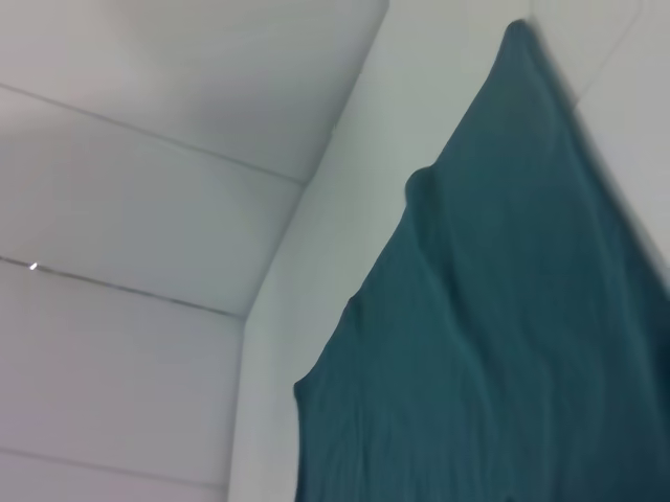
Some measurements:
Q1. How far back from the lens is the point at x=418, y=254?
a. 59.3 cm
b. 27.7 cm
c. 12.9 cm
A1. a

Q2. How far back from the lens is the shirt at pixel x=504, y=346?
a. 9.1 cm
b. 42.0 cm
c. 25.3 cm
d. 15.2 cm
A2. b

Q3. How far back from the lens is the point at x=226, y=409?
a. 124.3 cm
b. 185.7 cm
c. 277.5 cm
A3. a

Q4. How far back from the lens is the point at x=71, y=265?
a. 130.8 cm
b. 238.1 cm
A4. a

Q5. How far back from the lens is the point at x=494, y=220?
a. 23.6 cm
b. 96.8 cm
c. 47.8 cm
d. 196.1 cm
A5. c

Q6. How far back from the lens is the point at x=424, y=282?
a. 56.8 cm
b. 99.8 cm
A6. a

